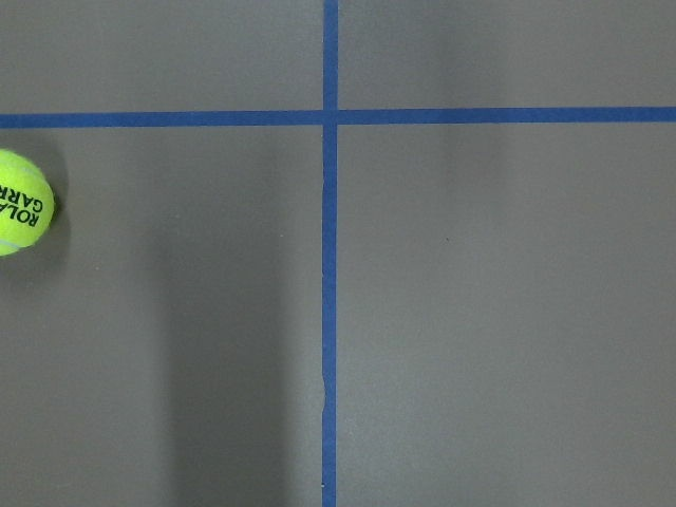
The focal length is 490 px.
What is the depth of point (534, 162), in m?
0.34
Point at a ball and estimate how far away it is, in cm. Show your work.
Location: (26, 195)
Edges: (27, 160), (27, 246)
Size in pixels = 246 - 160 = 86 px
Actual size ≈ 5.6 cm
Distance = focal length × actual size / size in pixels = 490 × 5.6 / 86 = 31.9 cm
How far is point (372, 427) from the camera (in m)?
0.35
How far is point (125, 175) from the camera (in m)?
0.35
